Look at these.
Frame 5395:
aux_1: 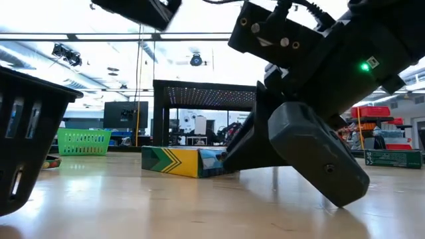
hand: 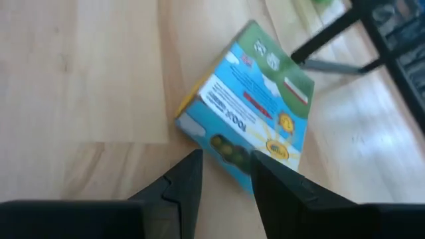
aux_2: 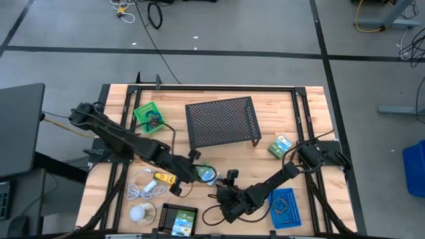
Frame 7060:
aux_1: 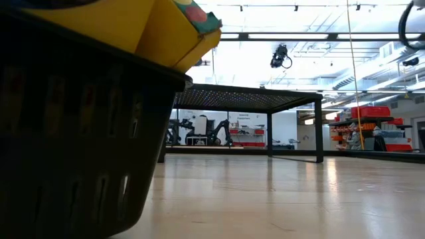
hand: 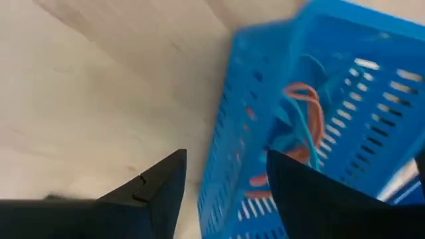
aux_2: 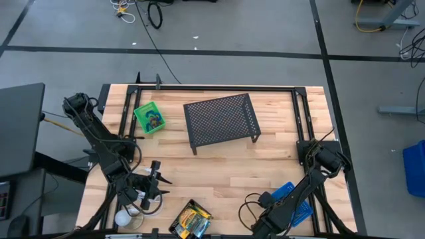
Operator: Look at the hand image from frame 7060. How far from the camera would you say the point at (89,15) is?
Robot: 8.6 cm.
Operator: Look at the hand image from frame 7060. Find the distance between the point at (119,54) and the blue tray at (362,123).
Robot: Roughly 15.2 cm.
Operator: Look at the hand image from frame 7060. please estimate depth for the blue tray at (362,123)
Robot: That's 14.1 cm.
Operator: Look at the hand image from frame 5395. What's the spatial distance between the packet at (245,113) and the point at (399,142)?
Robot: Around 35.4 cm, point to point.
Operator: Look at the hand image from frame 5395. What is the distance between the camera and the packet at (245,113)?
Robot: That's 10.7 cm.
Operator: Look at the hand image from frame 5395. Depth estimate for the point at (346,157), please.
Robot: 20.4 cm, roughly.
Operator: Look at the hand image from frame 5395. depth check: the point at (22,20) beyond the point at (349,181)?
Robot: no
